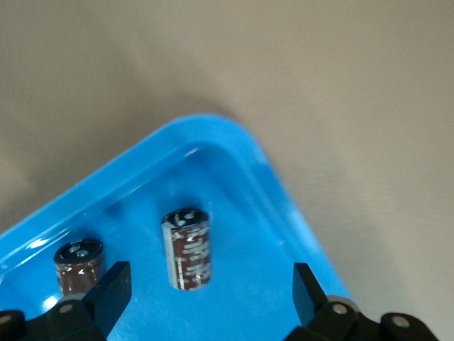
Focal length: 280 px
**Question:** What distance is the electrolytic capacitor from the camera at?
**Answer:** 17.1 cm

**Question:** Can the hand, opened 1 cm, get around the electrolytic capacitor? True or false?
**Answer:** false

